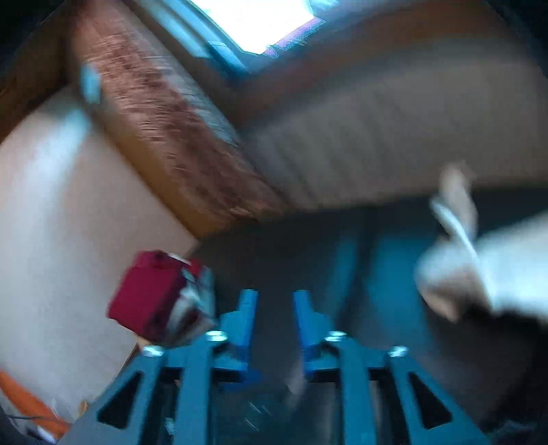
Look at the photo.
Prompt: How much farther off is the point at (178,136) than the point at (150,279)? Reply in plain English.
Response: The point at (178,136) is more remote from the camera than the point at (150,279) by 9.8 inches.

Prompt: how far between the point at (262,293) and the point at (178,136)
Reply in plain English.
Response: A straight line from the point at (262,293) to the point at (178,136) would be 27.8 inches long.

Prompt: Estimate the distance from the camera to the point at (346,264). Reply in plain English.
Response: The distance between the camera and the point at (346,264) comes out to 14.2 inches.

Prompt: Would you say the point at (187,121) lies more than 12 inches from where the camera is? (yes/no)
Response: Yes

